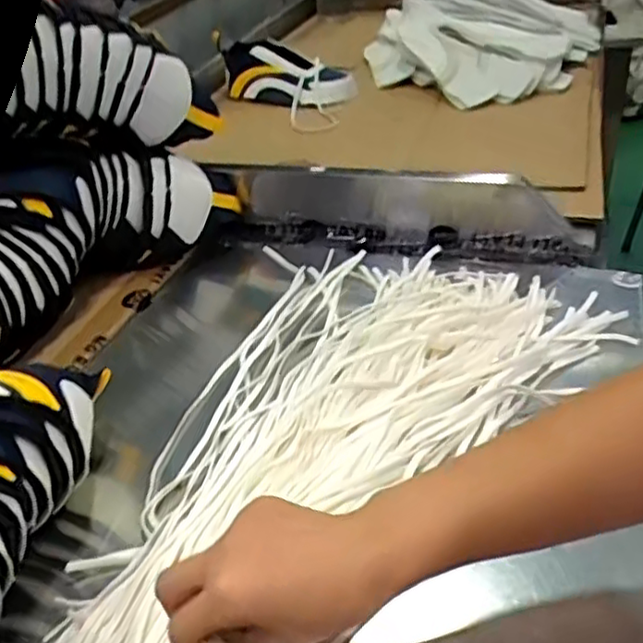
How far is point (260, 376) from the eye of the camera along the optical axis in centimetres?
61.4

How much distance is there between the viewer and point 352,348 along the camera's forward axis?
2.065 feet

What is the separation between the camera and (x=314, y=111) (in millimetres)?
1120

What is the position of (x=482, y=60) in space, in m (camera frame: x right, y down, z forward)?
(0.252, -0.408, 1.071)

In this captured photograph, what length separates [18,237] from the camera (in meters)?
0.661

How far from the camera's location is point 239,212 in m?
0.839

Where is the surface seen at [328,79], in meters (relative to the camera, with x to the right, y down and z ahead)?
(0.012, -0.405, 1.150)

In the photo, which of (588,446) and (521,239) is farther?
(521,239)

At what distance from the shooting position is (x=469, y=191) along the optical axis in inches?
28.97

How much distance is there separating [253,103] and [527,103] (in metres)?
0.457

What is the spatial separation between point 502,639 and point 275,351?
0.325m

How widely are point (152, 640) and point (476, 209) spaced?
0.546 m

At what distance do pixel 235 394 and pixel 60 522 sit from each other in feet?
0.553

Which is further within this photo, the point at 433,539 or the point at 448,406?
the point at 448,406

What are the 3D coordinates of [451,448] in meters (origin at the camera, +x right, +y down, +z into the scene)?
(0.098, 0.096, 0.518)

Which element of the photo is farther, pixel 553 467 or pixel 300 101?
pixel 300 101

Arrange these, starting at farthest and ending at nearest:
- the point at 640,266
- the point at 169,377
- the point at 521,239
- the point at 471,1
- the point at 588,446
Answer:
the point at 640,266 → the point at 471,1 → the point at 169,377 → the point at 521,239 → the point at 588,446

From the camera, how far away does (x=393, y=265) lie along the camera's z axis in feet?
2.485

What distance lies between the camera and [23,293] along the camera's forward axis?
66.3cm

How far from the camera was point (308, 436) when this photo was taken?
0.521 m

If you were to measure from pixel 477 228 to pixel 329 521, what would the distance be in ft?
1.663

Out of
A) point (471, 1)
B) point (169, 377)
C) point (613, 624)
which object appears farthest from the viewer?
point (471, 1)

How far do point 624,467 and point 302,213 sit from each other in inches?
21.69
